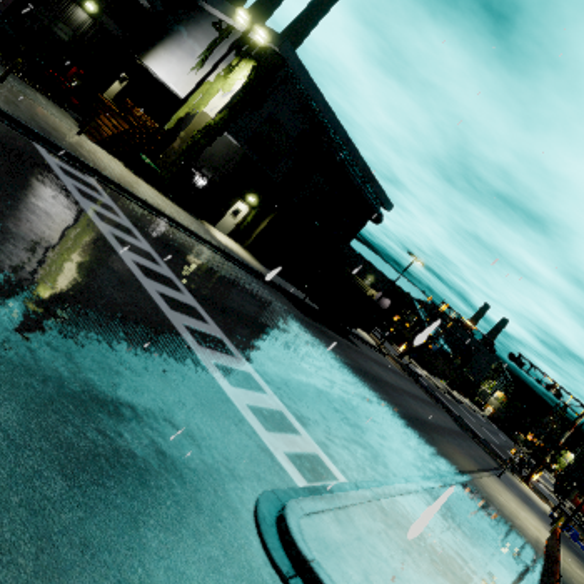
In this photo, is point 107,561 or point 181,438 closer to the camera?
point 107,561

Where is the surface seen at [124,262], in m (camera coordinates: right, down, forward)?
(-4.44, -0.85, 14.50)

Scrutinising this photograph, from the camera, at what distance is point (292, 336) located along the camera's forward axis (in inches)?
969

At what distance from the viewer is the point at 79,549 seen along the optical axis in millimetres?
5605

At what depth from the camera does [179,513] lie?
7.31 metres

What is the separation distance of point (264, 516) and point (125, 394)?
2.87m

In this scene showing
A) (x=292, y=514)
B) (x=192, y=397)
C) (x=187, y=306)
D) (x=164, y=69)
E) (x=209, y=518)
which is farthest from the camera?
(x=164, y=69)

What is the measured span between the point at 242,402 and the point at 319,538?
13.1 feet

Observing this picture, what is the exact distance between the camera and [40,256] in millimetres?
10707

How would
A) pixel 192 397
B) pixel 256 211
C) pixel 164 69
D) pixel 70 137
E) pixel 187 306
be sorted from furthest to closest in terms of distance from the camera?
pixel 256 211 → pixel 164 69 → pixel 70 137 → pixel 187 306 → pixel 192 397

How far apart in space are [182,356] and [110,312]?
1.88 metres

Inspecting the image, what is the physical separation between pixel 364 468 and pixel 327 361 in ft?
35.2

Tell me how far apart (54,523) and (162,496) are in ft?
6.08

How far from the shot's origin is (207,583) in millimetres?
6626

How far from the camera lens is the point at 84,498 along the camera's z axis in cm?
623

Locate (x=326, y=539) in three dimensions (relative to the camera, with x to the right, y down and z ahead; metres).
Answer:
(0.59, 3.97, 9.20)

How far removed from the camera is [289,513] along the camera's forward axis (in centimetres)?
893

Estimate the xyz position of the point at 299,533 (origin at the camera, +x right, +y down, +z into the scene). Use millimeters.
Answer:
(148, 3620, 8629)

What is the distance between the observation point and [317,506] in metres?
10.00

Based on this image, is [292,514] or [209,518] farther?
[292,514]

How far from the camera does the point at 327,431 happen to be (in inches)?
623

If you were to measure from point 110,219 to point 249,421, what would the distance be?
352 inches

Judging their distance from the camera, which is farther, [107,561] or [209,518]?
[209,518]
